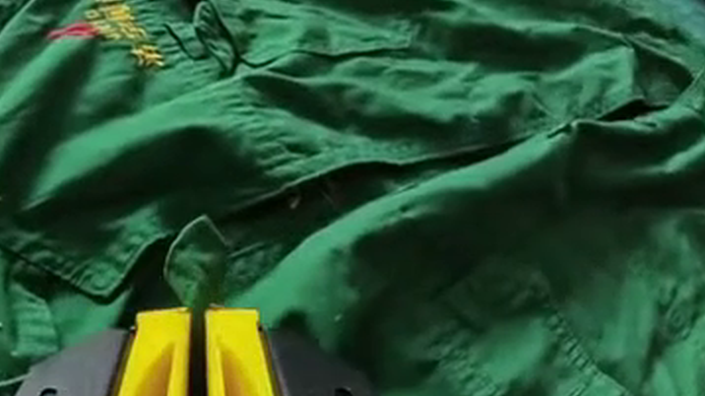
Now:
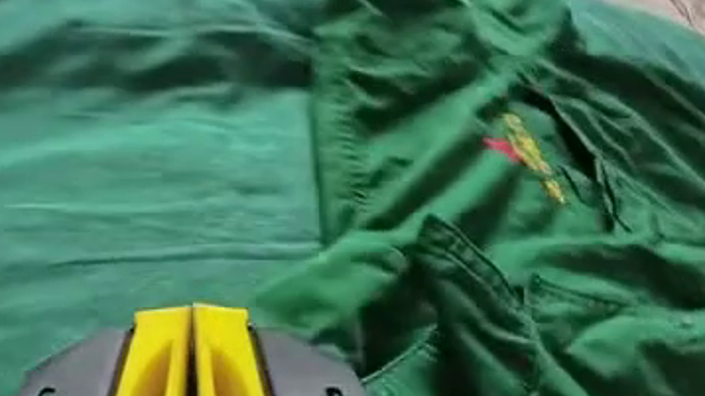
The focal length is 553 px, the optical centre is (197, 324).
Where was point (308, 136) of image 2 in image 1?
out of view
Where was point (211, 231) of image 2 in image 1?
out of view
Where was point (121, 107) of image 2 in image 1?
out of view
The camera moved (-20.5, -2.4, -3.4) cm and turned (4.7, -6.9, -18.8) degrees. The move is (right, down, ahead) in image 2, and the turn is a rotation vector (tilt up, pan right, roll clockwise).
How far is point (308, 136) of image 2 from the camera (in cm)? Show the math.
In image 1: out of view, so can't triangulate
Depth by eye ≈ 41.4 cm
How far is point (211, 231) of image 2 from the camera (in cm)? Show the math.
In image 1: out of view, so can't triangulate
Depth by eye ≈ 36.3 cm
